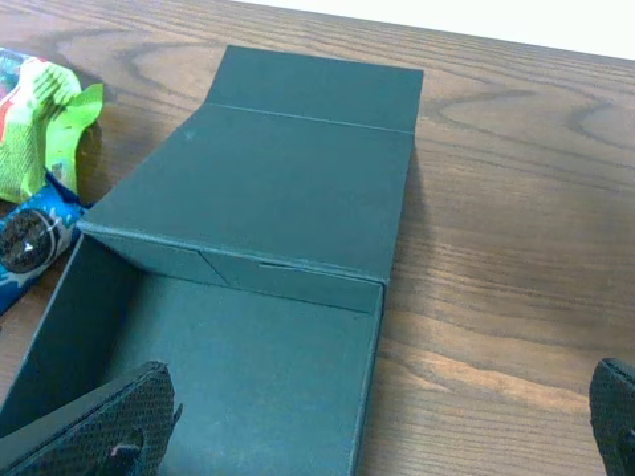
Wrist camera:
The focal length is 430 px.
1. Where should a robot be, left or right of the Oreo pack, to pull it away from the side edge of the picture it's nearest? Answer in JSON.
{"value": "right"}
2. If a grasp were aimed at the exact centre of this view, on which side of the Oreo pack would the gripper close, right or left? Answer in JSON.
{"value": "right"}
